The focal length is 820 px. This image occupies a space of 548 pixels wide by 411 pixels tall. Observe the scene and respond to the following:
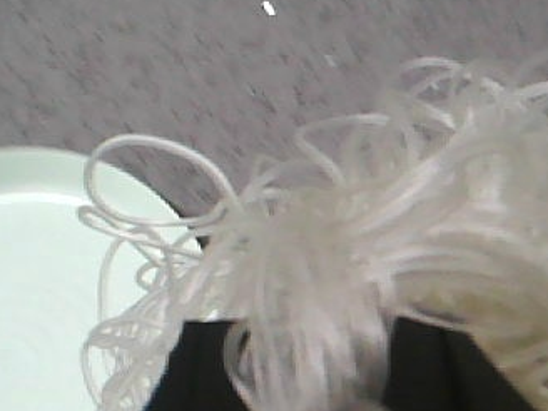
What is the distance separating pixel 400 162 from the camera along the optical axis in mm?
141

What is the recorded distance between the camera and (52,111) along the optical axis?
1.308 ft

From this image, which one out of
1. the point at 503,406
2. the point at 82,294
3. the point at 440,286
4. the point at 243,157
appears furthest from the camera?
the point at 243,157

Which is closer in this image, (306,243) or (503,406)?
(503,406)

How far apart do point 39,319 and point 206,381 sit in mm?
256

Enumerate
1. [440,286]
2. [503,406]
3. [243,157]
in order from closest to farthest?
[503,406], [440,286], [243,157]

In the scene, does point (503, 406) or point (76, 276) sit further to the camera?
point (76, 276)

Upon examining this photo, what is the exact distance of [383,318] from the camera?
0.363 ft

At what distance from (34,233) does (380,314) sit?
0.28 metres

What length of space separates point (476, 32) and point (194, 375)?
34.8 cm

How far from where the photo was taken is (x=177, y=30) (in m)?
0.42

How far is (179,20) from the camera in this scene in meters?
0.42

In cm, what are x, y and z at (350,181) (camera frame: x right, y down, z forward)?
(1.3, -0.4, 14.3)

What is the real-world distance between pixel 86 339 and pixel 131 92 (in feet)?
0.42

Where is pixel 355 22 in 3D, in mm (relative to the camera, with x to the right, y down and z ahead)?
(42, -95, 420)

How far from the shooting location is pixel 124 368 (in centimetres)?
30.5

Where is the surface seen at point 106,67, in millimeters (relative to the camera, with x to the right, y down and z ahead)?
(-84, -69, 411)

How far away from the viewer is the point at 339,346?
10.6cm

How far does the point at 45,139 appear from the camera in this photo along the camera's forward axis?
390mm

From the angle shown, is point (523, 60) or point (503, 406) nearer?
point (503, 406)

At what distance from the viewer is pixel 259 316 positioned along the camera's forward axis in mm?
111

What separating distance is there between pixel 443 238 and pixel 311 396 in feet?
0.11

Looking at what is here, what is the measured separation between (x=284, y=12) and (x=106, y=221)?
0.488 feet
